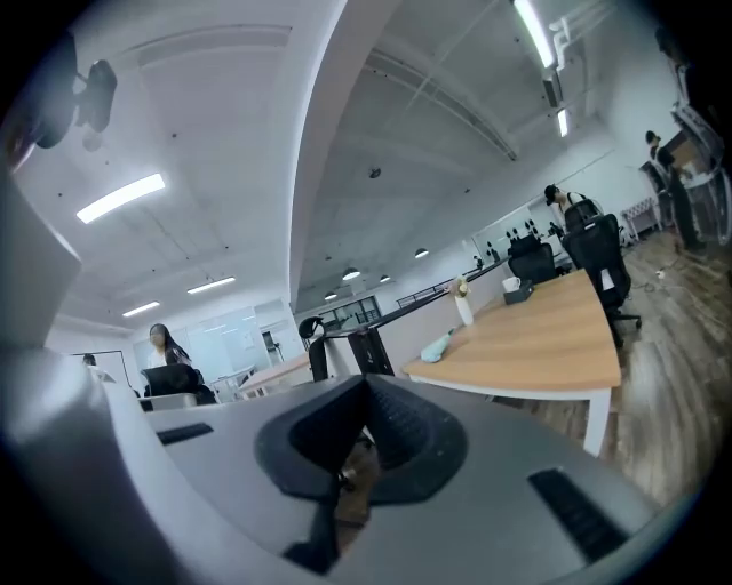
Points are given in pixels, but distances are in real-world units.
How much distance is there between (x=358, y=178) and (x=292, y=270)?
224.9 centimetres

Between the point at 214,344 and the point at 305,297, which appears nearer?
the point at 214,344

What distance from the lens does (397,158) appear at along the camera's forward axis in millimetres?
2890

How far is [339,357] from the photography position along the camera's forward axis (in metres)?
1.17

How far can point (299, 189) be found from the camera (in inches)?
47.81

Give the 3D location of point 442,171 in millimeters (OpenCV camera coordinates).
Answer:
(1927, -2988, 3658)

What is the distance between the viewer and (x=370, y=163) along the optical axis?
112.37 inches

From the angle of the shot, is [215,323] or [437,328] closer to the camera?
[437,328]

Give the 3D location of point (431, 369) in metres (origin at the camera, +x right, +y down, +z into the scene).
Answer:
(0.281, 0.343, 0.670)

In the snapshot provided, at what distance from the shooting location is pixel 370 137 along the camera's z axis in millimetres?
2261

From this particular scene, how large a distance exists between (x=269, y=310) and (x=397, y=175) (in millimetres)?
5457

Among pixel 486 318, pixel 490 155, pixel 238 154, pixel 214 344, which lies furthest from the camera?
pixel 214 344

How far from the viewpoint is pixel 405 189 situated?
13.106 feet

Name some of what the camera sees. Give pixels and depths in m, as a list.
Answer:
- pouch [437,346]: 0.730 m

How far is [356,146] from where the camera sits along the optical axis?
2374 mm

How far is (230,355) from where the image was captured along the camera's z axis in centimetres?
400.1

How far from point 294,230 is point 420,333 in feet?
5.35

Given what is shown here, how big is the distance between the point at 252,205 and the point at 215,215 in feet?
2.51
